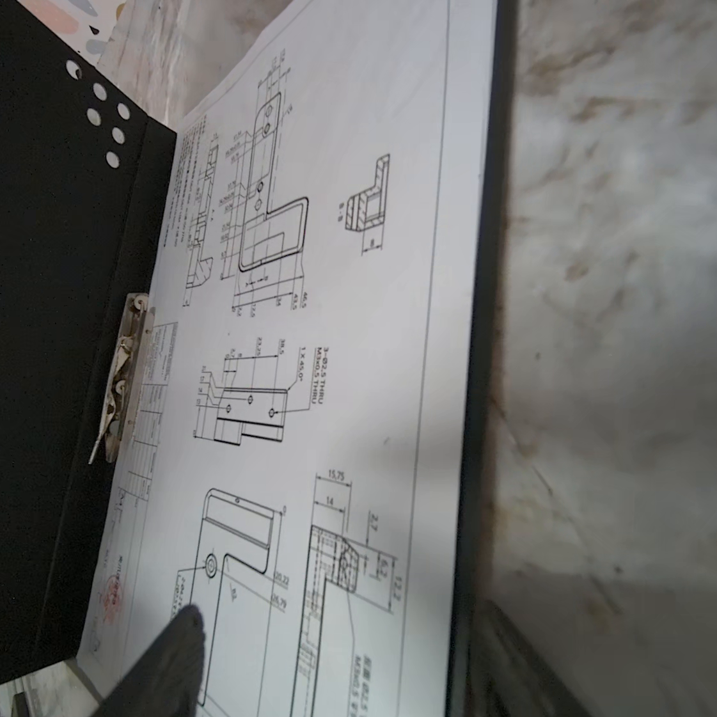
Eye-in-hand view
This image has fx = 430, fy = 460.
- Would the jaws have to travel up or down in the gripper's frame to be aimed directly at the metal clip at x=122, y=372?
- Down.
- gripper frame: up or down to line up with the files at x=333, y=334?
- Up.
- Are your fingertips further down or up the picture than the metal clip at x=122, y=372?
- Down.
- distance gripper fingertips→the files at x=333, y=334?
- 8.0 centimeters.
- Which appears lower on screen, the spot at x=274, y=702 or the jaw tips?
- The spot at x=274, y=702.
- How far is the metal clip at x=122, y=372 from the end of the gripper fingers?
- 21.8 centimeters.
